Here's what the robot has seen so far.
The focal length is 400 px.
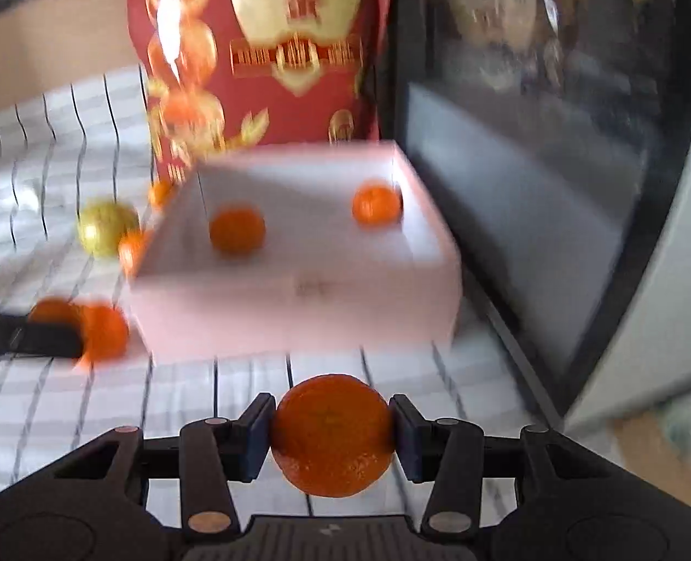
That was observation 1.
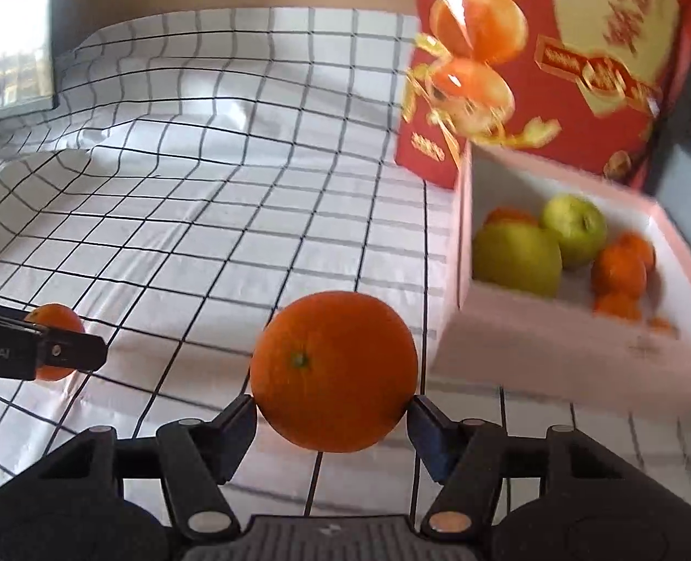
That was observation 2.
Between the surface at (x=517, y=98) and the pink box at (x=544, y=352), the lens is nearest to the pink box at (x=544, y=352).
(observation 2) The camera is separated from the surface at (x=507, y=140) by 32 centimeters.
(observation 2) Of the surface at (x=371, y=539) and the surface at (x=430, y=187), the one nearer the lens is the surface at (x=371, y=539).
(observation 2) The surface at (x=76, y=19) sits 38 centimeters from the camera.
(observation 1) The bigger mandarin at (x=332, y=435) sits 11 centimeters from the camera.
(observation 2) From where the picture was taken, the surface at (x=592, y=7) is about 23 centimeters away.
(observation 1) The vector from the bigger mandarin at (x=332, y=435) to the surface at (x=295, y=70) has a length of 32 centimeters.
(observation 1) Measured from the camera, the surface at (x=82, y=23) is 34 centimeters away.
